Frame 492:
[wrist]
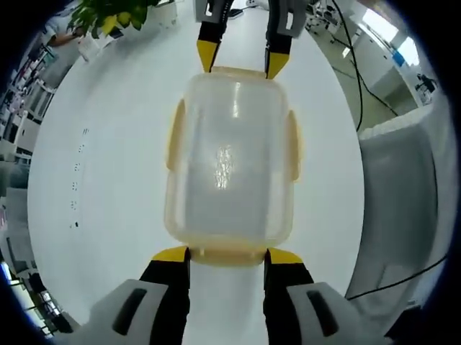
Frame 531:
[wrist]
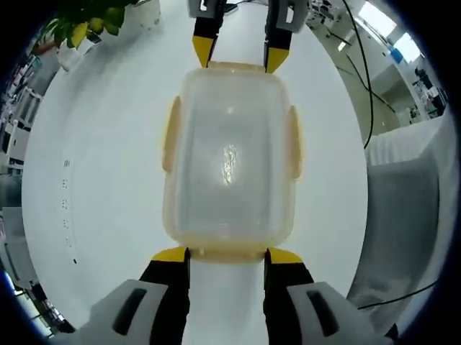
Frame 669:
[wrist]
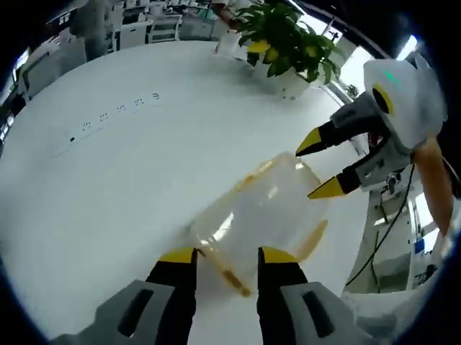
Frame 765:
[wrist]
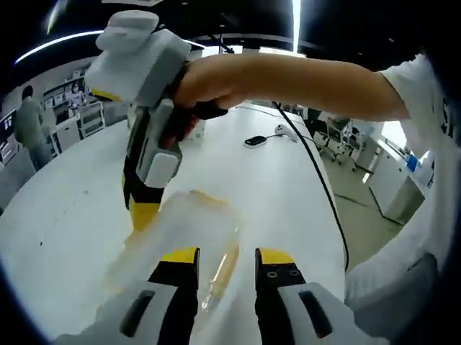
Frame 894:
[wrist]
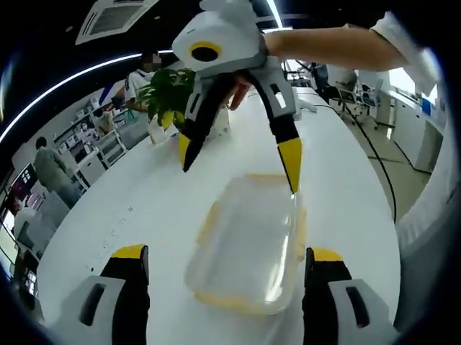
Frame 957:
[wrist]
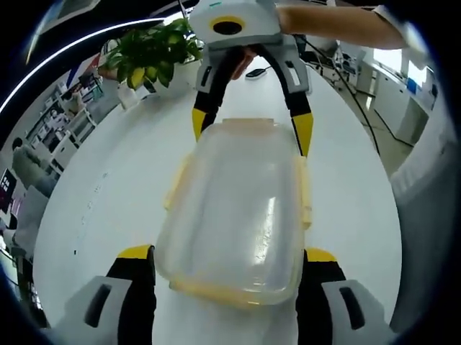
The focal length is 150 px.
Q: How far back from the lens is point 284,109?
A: About 30.2 cm
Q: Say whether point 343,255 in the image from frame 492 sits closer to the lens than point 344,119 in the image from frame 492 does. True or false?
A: True
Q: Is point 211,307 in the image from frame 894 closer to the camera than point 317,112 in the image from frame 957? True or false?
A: True
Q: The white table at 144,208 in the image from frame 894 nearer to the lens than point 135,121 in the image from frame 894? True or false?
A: True
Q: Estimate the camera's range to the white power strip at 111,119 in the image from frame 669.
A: About 22.2 cm
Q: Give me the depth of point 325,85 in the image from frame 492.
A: About 24.3 cm
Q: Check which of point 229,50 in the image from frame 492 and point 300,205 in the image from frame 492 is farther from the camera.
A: Point 229,50 in the image from frame 492
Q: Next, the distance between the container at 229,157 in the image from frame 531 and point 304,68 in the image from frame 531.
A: About 25.7 cm
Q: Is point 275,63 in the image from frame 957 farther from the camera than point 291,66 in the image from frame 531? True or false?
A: False
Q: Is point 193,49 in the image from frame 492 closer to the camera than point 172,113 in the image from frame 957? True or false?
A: True
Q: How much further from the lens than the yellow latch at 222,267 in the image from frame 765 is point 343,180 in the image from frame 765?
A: About 167.3 cm
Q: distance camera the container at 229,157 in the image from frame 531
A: About 15.5 cm
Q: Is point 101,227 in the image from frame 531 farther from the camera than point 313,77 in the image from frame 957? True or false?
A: False
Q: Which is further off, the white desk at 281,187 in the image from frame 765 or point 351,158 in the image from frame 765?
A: Point 351,158 in the image from frame 765
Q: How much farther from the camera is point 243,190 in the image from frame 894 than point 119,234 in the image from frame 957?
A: 12.0 cm
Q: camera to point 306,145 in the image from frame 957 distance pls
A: About 13.6 cm
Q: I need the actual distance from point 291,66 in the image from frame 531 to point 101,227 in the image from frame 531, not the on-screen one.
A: About 44.1 cm
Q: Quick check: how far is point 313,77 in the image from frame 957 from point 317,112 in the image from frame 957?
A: About 29.9 cm
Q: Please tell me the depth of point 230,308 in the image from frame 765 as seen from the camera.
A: About 14.7 cm
